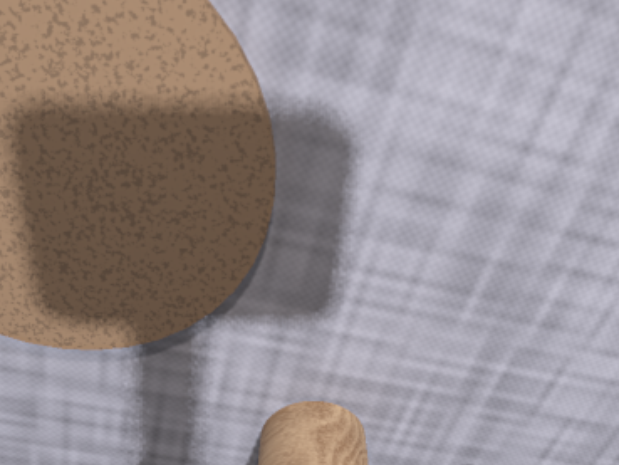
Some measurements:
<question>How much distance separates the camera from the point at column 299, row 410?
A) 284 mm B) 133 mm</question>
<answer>B) 133 mm</answer>
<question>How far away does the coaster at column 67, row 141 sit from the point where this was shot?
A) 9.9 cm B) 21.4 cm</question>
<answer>A) 9.9 cm</answer>
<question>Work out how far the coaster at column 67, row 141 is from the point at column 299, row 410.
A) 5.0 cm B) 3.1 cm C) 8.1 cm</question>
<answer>C) 8.1 cm</answer>
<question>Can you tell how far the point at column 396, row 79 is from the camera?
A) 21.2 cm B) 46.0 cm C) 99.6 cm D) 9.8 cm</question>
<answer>D) 9.8 cm</answer>
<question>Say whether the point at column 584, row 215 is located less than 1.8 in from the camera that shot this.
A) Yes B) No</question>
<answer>B) No</answer>
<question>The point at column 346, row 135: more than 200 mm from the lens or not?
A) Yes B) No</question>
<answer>B) No</answer>
